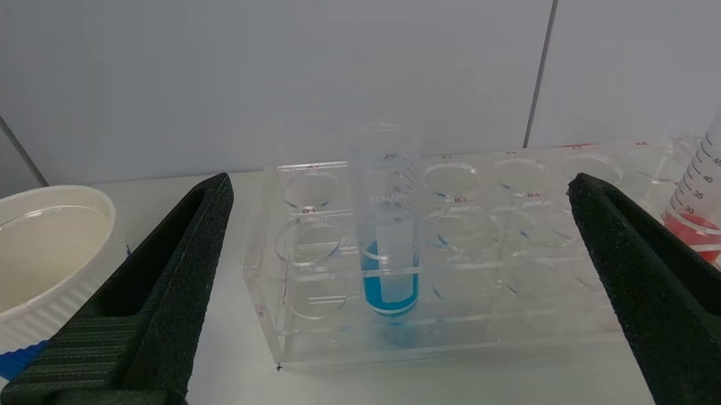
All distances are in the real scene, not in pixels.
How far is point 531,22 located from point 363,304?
0.222 m

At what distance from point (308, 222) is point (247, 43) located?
5.27 inches

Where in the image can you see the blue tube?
(389, 255)

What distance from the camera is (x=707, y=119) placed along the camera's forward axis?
1.166ft

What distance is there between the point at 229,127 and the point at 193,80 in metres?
0.047

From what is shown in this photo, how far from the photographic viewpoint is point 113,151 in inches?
14.43

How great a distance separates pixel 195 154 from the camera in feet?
1.223

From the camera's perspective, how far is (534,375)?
0.744ft

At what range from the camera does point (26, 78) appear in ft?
1.058

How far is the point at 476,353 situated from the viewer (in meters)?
0.239

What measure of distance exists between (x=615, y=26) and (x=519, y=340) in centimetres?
22.9

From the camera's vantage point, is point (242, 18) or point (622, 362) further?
point (242, 18)

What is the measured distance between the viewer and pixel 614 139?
0.364 m

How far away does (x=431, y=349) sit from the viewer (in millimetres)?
243

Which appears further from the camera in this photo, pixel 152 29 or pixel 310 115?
pixel 310 115

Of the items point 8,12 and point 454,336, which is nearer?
point 454,336

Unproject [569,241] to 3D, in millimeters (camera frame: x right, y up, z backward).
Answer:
(131, -24, -266)

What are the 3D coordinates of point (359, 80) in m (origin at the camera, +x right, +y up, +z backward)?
(-0.001, 0.092, -0.322)
